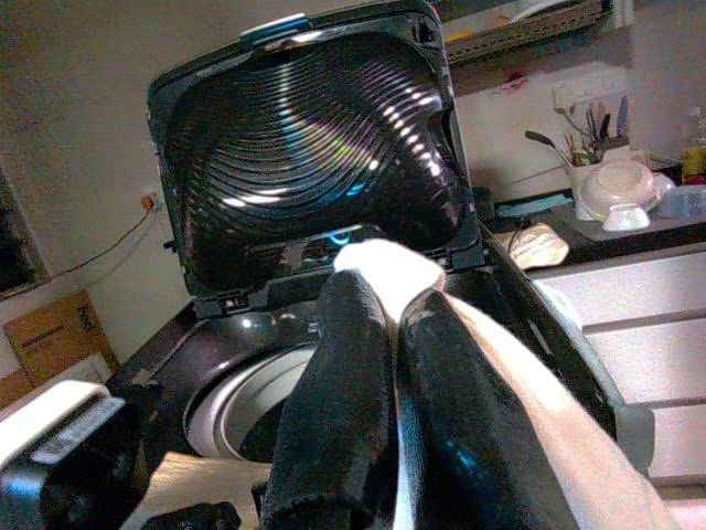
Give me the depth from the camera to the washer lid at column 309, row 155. Approximately 72.2 centimetres.
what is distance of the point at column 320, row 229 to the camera Depth: 75.3 centimetres.
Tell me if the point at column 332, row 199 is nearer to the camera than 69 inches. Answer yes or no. Yes.
